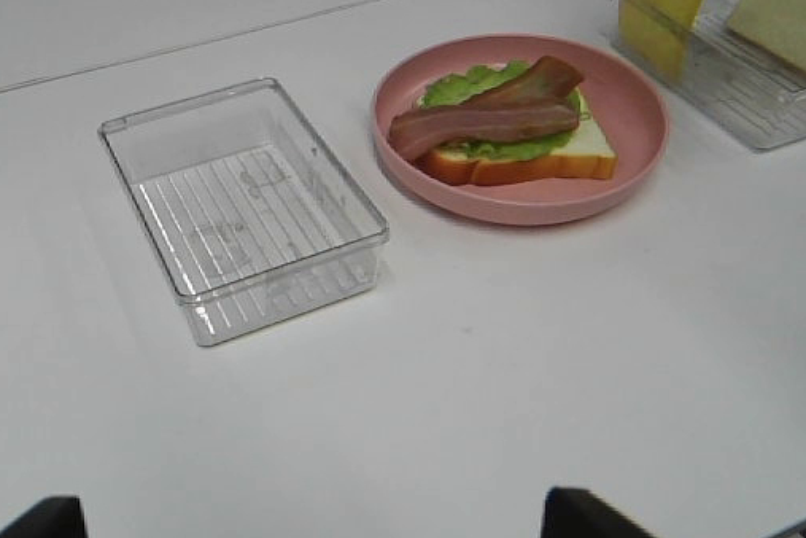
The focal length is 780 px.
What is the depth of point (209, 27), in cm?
72.3
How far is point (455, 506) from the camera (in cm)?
39.9
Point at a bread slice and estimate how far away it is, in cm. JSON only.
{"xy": [587, 156], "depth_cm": 54.3}
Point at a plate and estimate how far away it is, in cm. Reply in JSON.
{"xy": [628, 109], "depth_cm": 58.5}
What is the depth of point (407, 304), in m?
0.492
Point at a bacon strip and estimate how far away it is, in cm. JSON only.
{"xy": [420, 129], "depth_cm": 55.5}
